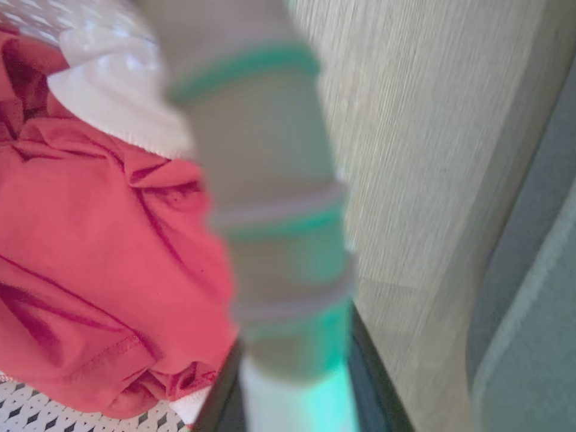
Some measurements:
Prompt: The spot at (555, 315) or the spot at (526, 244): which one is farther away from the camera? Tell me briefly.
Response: The spot at (526, 244).

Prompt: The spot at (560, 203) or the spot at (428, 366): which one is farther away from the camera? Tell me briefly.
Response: The spot at (428, 366).

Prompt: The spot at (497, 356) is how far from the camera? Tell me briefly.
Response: Somewhere near 16.5 cm.

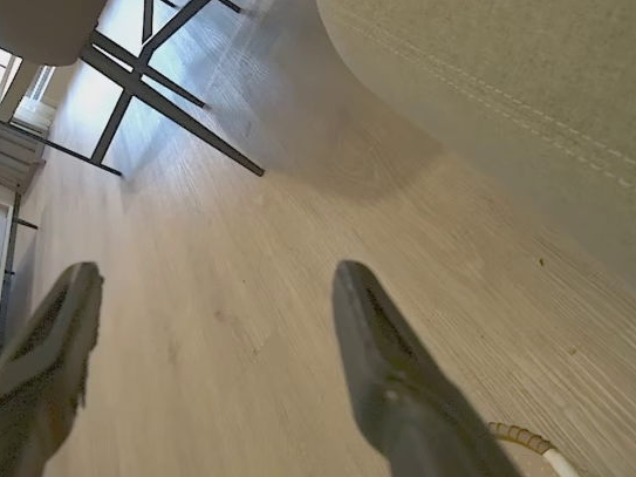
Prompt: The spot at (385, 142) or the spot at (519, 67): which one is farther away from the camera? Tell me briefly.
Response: The spot at (385, 142).

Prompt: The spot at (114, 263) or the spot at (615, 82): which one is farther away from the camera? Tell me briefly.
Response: The spot at (114, 263).

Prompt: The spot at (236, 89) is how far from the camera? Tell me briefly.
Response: Somewhere near 139.7 cm.

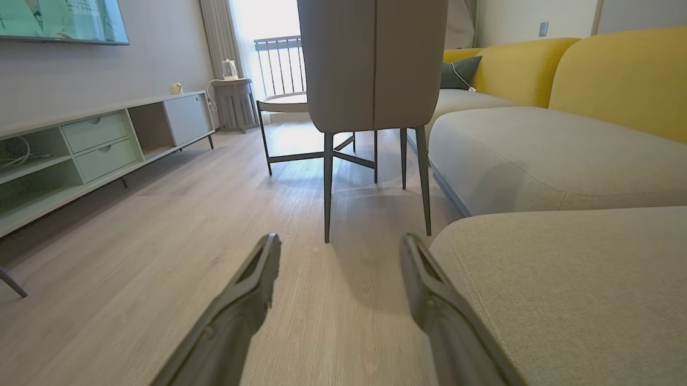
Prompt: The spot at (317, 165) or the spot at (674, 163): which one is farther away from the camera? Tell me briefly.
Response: The spot at (317, 165).

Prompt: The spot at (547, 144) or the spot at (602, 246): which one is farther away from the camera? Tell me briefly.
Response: The spot at (547, 144).

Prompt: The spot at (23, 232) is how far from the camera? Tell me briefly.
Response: Somewhere near 145.1 cm.

